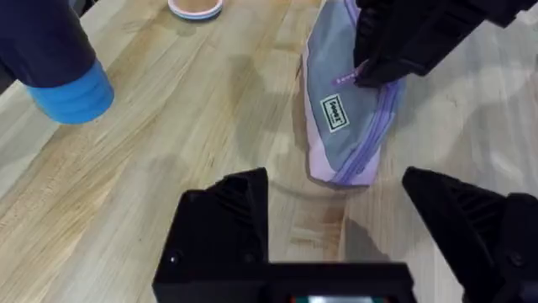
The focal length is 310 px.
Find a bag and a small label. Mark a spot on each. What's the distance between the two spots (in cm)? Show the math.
Bag: pixel (350, 110), depth ≈ 29.7 cm
Small label: pixel (331, 103), depth ≈ 30.9 cm
Offset in the image plane ≈ 1.8 cm
Depth offset = 30.9 − 29.7 = 1.2 cm
Total distance = √(offset in the image plane² + depth offset²) = √(1.8² + 1.2²) = 2.2 cm
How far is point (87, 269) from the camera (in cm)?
26.4
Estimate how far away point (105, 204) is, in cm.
29.5
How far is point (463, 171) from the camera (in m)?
0.348
